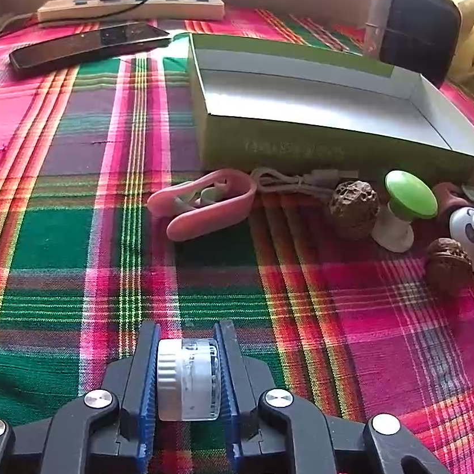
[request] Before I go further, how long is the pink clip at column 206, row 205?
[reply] Around 0.044 meters.
